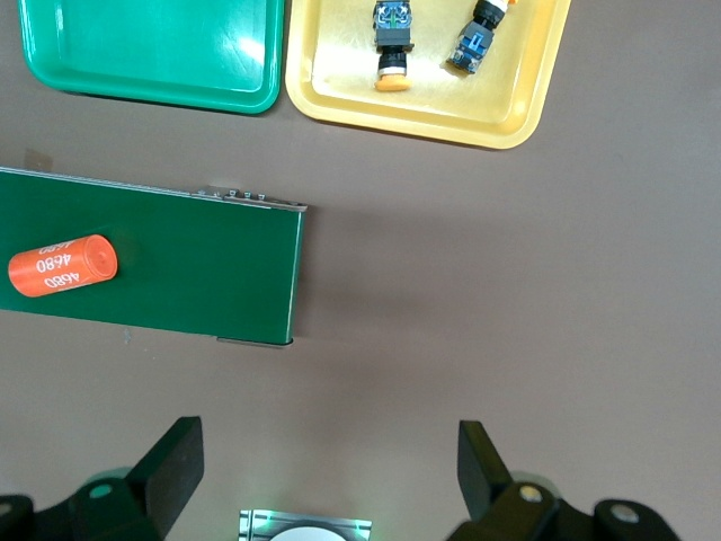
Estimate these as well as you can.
Operator: I need to point straight at the green tray at pixel column 208, row 53. How much left/right, how much up/down (millimeters)?
Robot: 147 mm left and 253 mm up
Operator: left or right of the jaws: the yellow tray at pixel column 489, row 107
Robot: right
Operator: In the approach direction, what's the distance between the fingertips and the yellow tray at pixel column 489, row 107 (millimeters)?
Robot: about 332 mm
